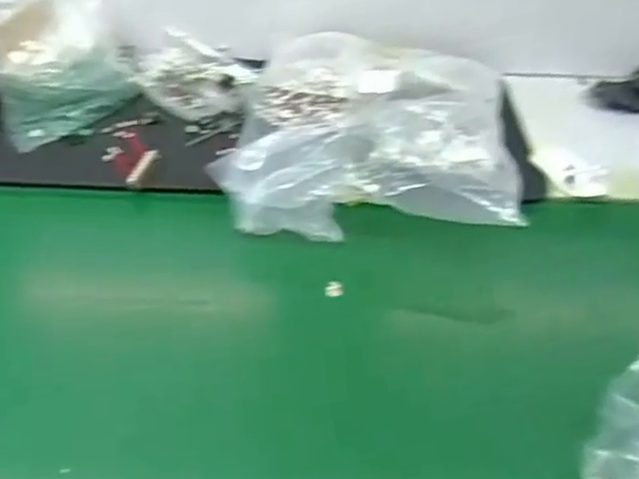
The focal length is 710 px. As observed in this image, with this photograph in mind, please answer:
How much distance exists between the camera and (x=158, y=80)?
938mm

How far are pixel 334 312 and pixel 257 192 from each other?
0.252 metres

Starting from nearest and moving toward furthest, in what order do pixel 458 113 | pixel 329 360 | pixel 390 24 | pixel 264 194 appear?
pixel 264 194 → pixel 458 113 → pixel 329 360 → pixel 390 24

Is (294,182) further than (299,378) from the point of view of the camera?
No

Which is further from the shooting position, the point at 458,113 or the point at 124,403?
the point at 124,403

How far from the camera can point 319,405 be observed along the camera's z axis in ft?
2.879

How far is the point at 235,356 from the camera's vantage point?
36.65 inches

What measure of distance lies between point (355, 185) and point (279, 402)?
0.341 metres

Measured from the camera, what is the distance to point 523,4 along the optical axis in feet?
4.327

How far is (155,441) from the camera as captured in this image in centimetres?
94.1

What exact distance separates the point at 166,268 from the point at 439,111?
42.4 cm

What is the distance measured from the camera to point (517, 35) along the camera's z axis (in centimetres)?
134.2

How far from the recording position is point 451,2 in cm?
144.6

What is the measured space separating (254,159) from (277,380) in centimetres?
32.2

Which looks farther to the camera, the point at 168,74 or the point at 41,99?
the point at 168,74

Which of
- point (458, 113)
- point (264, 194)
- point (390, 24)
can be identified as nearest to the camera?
point (264, 194)

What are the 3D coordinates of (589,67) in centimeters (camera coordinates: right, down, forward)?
(46.0, -29.3, 120.0)

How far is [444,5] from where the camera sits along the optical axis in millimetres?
1455

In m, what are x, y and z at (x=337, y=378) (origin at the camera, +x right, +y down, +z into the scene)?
(0.022, 0.169, 0.870)

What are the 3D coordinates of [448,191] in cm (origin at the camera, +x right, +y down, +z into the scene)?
(12.4, -4.7, 67.9)

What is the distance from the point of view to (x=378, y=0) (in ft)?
5.092

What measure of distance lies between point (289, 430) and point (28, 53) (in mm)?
563

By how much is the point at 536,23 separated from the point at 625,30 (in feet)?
0.680
